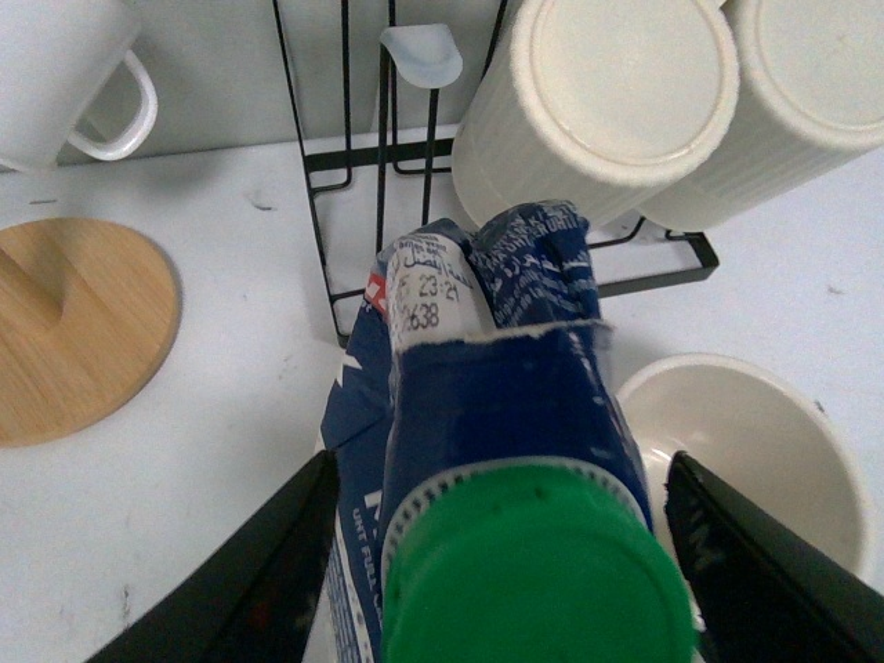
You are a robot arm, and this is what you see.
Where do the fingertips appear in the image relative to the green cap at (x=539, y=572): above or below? above
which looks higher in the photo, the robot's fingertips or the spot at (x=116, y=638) the robot's fingertips
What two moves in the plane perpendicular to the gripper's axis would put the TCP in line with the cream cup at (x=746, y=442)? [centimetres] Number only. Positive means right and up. [+11.8, -8.2]
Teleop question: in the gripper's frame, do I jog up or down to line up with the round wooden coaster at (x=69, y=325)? down
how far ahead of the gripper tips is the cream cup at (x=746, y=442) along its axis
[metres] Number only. 0.098
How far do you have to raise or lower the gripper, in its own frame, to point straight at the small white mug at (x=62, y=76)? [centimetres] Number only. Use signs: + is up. +5.4
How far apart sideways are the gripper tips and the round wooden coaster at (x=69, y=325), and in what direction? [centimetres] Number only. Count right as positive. -19.0
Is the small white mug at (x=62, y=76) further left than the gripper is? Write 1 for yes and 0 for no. 1
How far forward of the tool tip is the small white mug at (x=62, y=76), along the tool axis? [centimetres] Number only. 12.6
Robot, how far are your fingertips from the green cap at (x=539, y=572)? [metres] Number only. 0.047
